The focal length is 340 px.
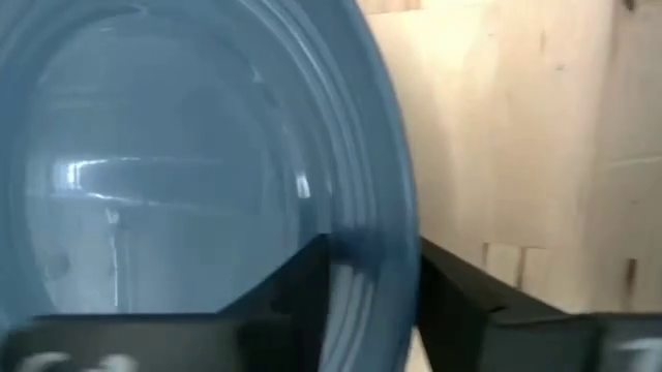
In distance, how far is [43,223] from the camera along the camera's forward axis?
135 millimetres

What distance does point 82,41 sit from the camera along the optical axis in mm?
122

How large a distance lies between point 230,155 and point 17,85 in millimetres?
96

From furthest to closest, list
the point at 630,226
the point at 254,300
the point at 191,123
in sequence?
the point at 191,123 > the point at 630,226 > the point at 254,300

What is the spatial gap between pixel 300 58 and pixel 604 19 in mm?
79

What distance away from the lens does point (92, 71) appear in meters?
0.122

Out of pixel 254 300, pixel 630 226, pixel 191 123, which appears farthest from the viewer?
pixel 191 123

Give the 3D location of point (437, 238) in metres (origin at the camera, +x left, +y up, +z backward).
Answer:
(-0.031, -0.014, -0.099)

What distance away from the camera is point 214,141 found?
11.4 cm

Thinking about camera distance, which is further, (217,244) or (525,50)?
(217,244)

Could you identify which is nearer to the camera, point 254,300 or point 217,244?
point 254,300

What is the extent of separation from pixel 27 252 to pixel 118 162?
62 millimetres

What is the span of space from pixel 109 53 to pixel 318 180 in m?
0.090

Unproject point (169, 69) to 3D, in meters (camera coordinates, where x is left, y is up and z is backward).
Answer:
(0.057, 0.042, -0.115)

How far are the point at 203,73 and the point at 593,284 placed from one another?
13.2 cm

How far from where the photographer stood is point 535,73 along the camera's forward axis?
8.7cm

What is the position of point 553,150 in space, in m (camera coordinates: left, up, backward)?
(-0.058, 0.010, -0.087)

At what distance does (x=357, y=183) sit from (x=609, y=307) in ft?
0.243

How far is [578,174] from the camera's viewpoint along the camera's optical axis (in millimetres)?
86

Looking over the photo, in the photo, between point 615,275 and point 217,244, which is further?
point 217,244

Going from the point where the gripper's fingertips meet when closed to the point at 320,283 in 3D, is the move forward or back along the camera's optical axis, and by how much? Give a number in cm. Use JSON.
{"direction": "back", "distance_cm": 2.9}

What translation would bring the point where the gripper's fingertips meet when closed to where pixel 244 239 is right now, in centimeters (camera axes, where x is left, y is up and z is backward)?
(4.1, 0.2, -0.5)

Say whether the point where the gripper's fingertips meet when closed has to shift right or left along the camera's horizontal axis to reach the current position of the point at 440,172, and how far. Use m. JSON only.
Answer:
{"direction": "right", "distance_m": 0.021}

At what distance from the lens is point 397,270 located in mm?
94

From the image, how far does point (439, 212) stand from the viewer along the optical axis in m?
0.098

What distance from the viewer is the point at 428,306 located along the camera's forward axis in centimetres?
8.2

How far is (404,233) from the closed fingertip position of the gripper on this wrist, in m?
0.020
